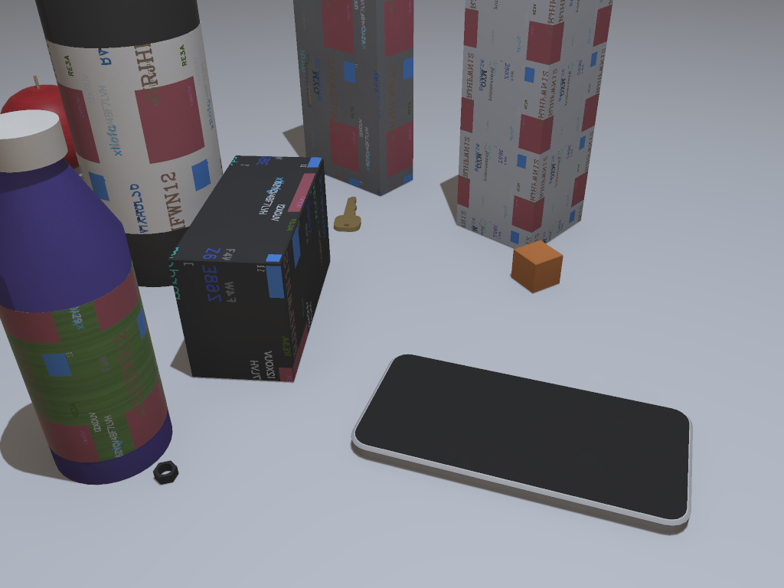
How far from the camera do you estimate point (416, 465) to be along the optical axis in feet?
1.150

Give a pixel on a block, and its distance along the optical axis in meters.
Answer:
[537,266], 0.466 meters

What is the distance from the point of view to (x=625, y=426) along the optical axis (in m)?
0.365

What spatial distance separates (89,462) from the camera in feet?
1.119

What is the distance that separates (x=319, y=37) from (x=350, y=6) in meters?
0.044

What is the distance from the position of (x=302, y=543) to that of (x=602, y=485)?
0.136 m

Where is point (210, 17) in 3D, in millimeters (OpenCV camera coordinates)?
(-262, -400, 1079)

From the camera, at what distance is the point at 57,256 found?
0.940 ft

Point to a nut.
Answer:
[164,468]

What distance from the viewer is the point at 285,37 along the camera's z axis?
986 mm

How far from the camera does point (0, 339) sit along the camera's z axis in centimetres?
44.5

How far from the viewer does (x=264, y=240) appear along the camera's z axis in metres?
0.383

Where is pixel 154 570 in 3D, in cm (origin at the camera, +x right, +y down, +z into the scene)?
(-9.9, 11.5, 31.1)

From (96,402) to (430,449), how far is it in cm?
15.3

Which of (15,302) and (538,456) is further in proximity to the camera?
(538,456)

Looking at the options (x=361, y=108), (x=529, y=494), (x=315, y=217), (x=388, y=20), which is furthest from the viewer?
(x=361, y=108)

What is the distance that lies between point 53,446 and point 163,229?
167 millimetres

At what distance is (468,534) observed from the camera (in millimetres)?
324

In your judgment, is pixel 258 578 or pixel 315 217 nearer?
pixel 258 578
